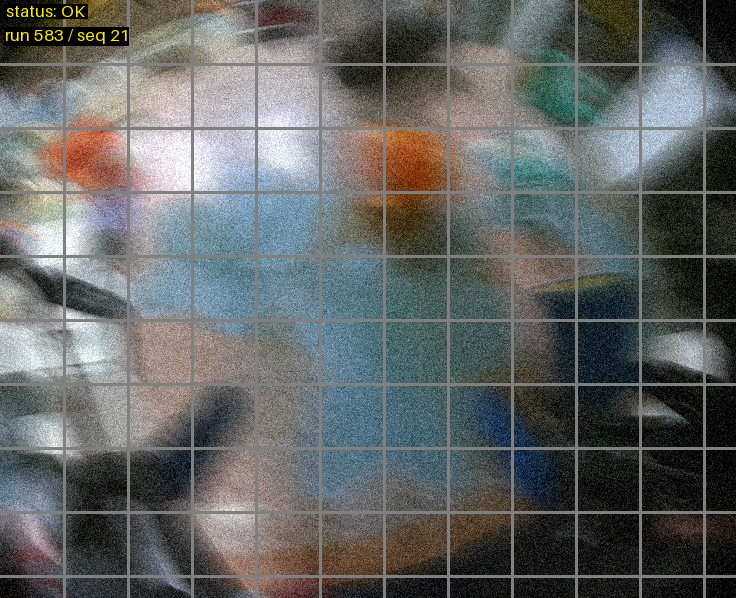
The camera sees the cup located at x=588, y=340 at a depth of 116 mm.
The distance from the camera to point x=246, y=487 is 169 mm.
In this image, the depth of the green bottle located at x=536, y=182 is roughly 180 mm.
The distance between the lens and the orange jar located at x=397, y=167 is 162 mm.
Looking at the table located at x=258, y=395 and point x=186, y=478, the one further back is the table located at x=258, y=395.
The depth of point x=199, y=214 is 206 mm.
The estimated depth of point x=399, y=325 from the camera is 203 mm.
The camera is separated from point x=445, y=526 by 174 mm.
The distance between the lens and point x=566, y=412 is 121 mm.
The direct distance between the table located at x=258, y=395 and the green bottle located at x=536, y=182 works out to 269 mm.
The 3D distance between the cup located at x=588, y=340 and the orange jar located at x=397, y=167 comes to 152 mm.
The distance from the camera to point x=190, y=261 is 198 mm.
